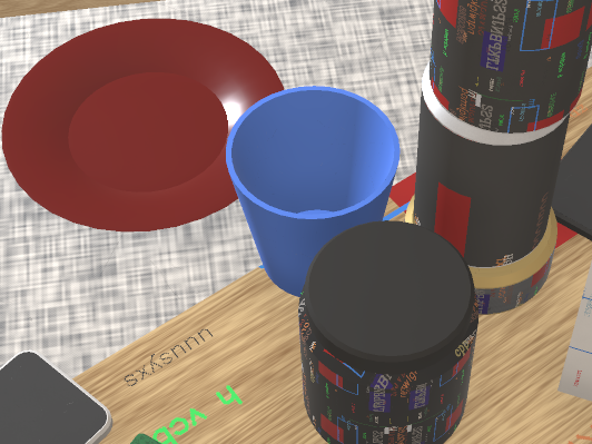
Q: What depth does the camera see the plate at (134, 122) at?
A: Around 0.782 meters.
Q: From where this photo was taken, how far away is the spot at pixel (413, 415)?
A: Depth: 0.596 meters.
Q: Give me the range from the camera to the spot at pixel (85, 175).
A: The spot at pixel (85, 175) sits about 0.758 meters away.
